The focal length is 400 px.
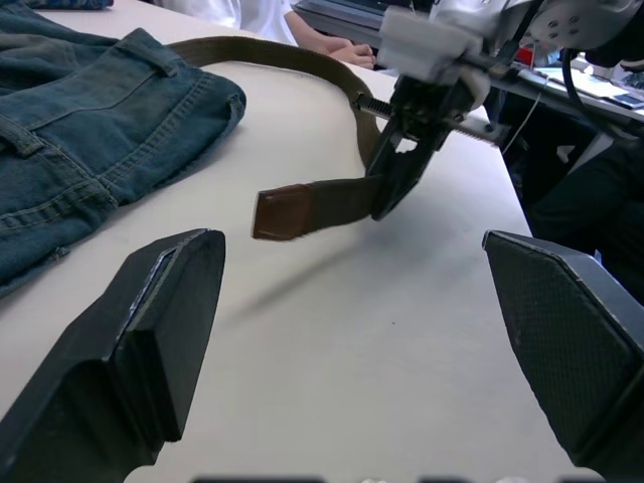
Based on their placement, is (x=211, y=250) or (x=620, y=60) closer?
(x=211, y=250)

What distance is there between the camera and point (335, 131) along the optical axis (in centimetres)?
38.6

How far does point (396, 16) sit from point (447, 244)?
0.151 metres

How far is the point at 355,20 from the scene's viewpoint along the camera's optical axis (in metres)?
1.160

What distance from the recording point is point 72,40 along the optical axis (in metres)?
0.369

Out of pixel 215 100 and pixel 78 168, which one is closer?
pixel 78 168

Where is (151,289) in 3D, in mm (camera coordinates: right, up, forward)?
(-28, -8, 64)

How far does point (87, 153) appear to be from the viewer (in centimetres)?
22.9

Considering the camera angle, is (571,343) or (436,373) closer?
(571,343)

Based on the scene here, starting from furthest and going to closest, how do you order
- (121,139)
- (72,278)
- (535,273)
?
1. (121,139)
2. (72,278)
3. (535,273)

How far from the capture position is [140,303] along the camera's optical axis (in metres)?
0.062

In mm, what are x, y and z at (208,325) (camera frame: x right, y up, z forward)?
(-25, -19, 88)

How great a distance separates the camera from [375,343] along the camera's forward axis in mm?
199

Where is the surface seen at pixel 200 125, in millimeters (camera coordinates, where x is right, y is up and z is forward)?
(-91, 87, 300)

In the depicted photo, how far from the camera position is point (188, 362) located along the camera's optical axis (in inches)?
2.87

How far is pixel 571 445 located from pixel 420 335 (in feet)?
0.469

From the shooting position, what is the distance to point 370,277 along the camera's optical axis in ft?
0.773

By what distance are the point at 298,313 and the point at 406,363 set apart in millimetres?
59

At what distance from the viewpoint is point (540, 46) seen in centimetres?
26.4

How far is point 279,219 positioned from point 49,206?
4.75 inches

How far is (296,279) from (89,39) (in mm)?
330

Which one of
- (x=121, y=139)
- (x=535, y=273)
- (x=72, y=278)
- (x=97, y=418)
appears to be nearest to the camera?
(x=97, y=418)

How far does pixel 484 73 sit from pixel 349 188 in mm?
98
